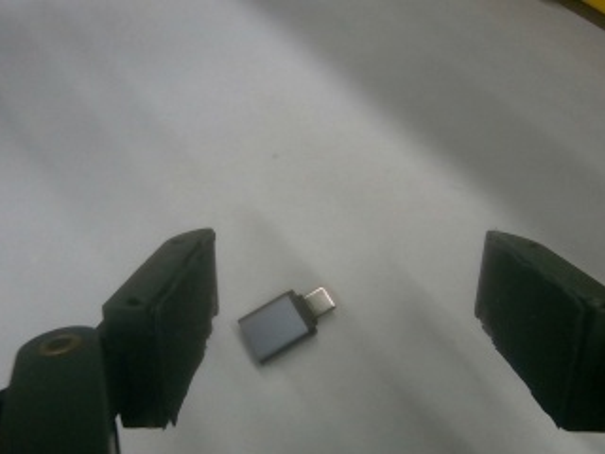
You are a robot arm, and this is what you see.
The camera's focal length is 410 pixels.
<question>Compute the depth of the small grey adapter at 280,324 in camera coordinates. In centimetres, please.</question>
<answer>11.6</answer>
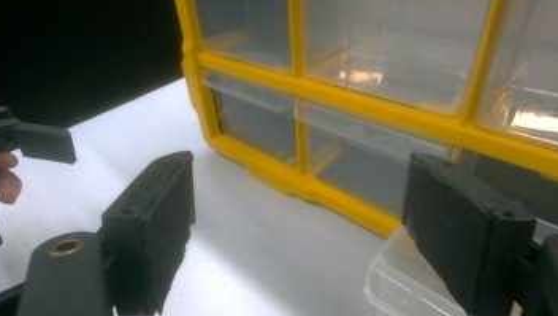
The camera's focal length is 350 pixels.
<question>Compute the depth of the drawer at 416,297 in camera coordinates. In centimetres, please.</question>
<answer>13.5</answer>
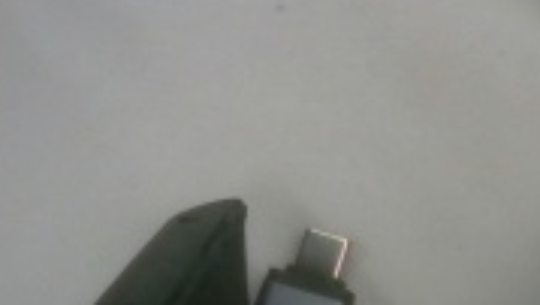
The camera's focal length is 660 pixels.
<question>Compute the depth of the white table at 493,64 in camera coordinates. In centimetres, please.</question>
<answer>11.8</answer>
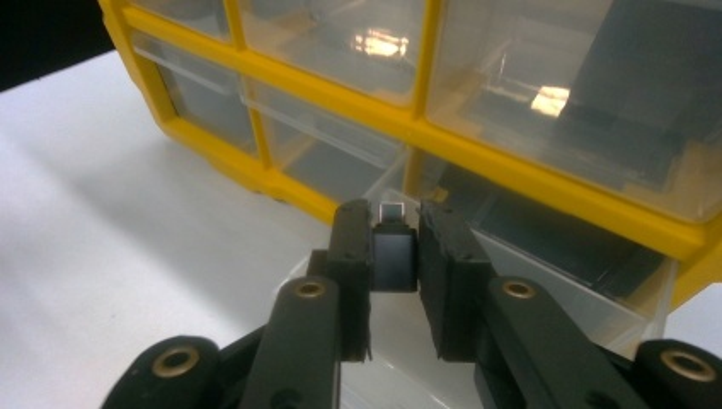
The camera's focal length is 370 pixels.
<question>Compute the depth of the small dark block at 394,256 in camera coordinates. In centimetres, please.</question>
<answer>8.8</answer>
